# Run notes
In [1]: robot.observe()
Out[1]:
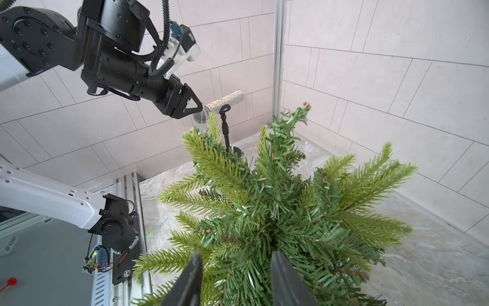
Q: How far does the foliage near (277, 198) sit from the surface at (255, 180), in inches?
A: Approximately 1.2 inches.
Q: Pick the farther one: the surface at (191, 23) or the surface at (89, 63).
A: The surface at (191, 23).
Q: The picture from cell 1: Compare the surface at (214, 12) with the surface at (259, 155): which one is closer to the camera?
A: The surface at (259, 155).
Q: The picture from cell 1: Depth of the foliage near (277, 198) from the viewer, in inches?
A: Approximately 6.7 inches.
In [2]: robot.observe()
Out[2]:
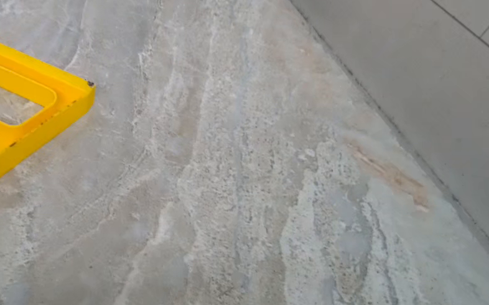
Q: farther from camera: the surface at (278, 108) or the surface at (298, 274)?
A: The surface at (278, 108).
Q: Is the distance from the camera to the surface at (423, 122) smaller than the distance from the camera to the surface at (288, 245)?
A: No.
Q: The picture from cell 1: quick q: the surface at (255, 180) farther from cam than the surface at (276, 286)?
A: Yes.
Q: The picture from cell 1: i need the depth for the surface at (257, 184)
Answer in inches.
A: Approximately 6.3 inches.
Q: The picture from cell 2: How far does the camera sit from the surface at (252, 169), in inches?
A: Approximately 10.6 inches.
